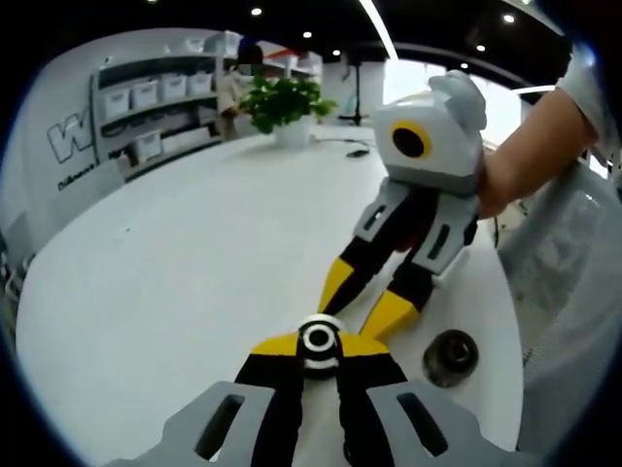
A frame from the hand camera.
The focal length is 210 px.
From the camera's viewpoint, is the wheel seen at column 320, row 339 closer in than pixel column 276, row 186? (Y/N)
Y.
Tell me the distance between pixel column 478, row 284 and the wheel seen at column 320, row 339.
I get 182 mm.
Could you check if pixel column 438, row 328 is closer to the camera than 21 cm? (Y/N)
Y.
